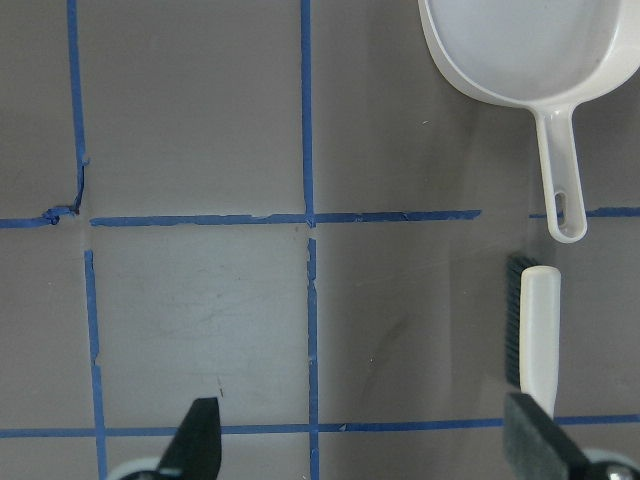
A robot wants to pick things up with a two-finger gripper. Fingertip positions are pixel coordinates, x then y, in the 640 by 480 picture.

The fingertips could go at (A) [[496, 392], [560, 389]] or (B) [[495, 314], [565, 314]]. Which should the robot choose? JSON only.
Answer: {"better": "B", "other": "slips"}

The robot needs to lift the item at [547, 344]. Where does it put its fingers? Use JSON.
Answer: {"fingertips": [[497, 334], [562, 331]]}

